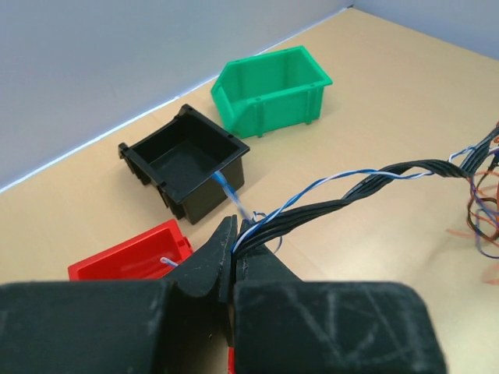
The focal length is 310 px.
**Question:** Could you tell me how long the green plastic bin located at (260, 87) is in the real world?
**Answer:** ~18.9 centimeters.

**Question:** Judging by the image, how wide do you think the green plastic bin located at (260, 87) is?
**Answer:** ~13.1 centimeters.

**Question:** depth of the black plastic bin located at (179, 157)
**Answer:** ~49.5 centimeters.

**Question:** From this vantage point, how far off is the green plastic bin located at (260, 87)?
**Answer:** ~56.6 centimeters.

